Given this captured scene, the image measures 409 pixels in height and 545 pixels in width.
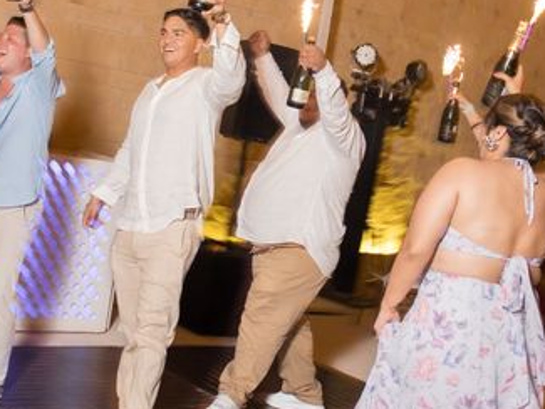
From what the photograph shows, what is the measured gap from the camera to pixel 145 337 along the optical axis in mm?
3829

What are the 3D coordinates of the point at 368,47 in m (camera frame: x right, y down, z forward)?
(0.75, -1.23, 7.73)

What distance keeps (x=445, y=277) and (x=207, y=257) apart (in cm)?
350

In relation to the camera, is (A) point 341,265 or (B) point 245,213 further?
(A) point 341,265

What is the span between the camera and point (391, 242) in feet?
28.7

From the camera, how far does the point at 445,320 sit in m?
2.81

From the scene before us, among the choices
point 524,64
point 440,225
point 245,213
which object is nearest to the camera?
point 440,225

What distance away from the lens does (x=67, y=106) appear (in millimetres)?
6421

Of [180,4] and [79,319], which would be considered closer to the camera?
[79,319]

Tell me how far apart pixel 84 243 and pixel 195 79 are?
186 cm

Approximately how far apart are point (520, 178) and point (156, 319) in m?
1.60

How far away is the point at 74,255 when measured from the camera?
5489mm

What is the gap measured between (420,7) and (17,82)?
521cm

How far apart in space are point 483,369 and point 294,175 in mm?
1951

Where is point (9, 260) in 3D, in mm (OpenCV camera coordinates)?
(-1099, 234, 4148)

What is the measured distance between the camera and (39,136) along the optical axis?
13.6ft

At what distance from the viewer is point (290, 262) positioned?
458 centimetres

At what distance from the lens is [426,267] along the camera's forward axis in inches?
113

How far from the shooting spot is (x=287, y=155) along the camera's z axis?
4.59 m

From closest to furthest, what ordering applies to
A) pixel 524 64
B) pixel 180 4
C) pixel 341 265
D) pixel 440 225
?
1. pixel 440 225
2. pixel 180 4
3. pixel 341 265
4. pixel 524 64

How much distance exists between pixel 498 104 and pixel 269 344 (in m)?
1.98

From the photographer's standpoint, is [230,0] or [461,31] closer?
[230,0]

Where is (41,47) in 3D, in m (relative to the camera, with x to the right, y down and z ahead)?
(-0.93, -0.63, 3.96)
